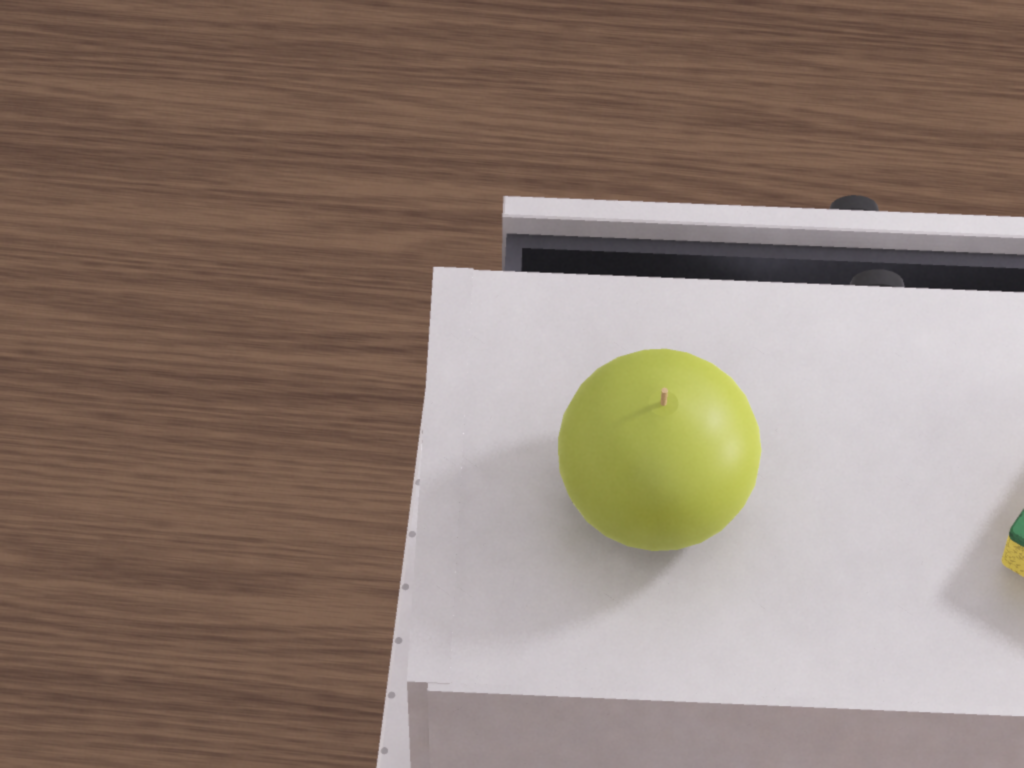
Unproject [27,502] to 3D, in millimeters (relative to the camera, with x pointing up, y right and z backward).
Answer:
(-99, -406, -2905)

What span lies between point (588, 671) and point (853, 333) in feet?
0.65

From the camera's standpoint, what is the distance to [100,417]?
9.666ft

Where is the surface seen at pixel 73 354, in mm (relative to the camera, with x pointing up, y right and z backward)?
(25, -377, -2977)

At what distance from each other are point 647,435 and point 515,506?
91mm

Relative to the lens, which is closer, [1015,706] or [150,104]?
[1015,706]

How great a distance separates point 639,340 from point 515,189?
158.3 centimetres

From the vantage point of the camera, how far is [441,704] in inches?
55.83

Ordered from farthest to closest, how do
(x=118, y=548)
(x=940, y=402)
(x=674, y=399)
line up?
(x=118, y=548) > (x=940, y=402) > (x=674, y=399)

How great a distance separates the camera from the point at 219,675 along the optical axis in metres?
2.83

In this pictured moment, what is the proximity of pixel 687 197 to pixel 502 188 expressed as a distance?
164 mm

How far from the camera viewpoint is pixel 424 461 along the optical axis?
4.789 feet

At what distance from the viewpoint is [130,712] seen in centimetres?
280.9

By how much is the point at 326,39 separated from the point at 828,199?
1.575ft

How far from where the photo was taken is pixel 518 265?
167.5 cm

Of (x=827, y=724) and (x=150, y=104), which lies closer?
(x=827, y=724)

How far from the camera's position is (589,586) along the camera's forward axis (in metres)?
1.43

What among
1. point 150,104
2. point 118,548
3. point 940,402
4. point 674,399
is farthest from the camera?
point 150,104

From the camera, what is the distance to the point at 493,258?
302.9cm

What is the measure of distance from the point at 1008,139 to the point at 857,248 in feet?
4.76

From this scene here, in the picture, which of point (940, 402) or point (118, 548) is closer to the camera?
point (940, 402)

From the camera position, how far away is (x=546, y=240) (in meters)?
1.68

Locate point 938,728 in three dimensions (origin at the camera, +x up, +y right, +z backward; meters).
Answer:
(-0.141, 0.175, -1.417)
